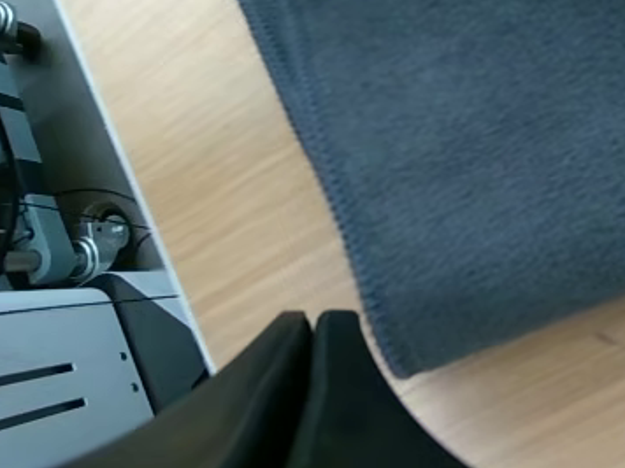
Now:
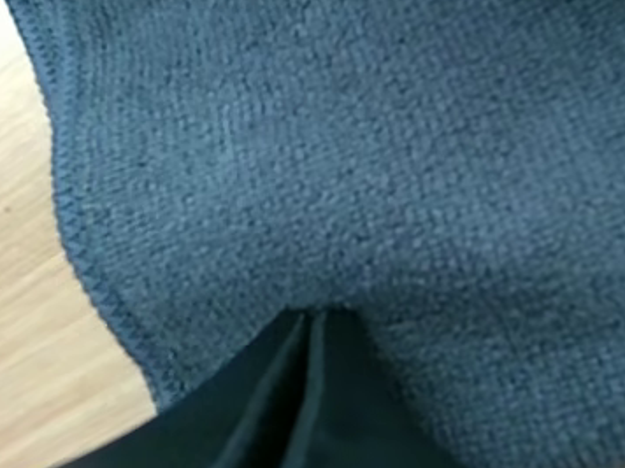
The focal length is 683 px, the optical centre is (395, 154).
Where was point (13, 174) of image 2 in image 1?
[230, 100]
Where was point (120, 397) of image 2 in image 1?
[322, 256]
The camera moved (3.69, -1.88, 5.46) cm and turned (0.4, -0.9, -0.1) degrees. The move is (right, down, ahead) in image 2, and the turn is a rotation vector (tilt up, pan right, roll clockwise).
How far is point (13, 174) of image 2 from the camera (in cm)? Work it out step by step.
Match in image 1: (230, 100)
Lens distortion: small
Corrected for the turn = (230, 100) rotated by (-0.4, 0.9, 0.1) degrees = (241, 105)
Parallax in x = 241 - 13 = 228 px
Pixels from centre = 241 - 395 = -154 px
Depth = (focal length * move right - pixels from centre * move ahead) / parallax = (683 * 3.69 - (-154) * 5.46) / 228 = (2520.27 - (-840.84)) / 228 = 3361.11 / 228 = 14.7 cm
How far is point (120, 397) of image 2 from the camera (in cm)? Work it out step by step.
Match in image 1: (322, 256)
Lens distortion: small
Corrected for the turn = (322, 256) rotated by (-0.4, 0.9, 0.1) degrees = (333, 261)
Parallax in x = 333 - 120 = 213 px
Pixels from centre = 333 - 395 = -62 px
Depth = (focal length * move right - pixels from centre * move ahead) / parallax = (683 * 3.69 - (-62) * 5.46) / 213 = (2520.27 - (-338.52)) / 213 = 2858.79 / 213 = 13.4 cm
